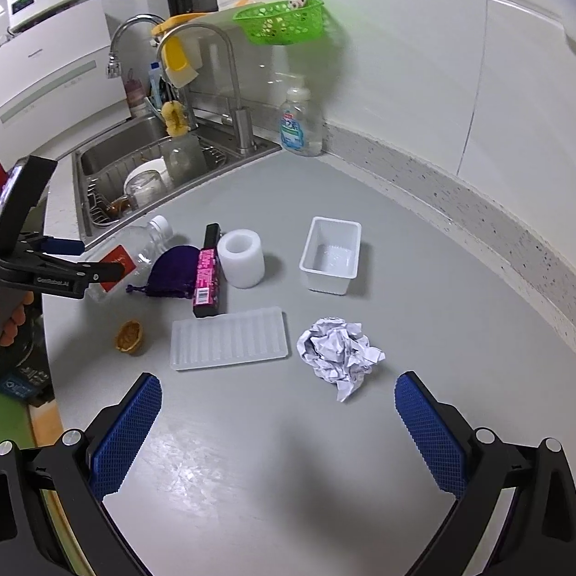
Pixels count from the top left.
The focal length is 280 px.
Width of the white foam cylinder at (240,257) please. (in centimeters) roughly 4.2 centimeters
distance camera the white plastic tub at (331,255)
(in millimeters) It's 310 millimeters away.
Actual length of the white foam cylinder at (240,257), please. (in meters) Somewhere around 0.061 meters.
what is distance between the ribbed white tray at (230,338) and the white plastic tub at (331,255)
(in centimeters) Around 14.5 centimeters.
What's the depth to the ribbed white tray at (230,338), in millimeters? The ribbed white tray at (230,338) sits about 251 millimeters away.
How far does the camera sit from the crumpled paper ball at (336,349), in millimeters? 197 millimeters or so.
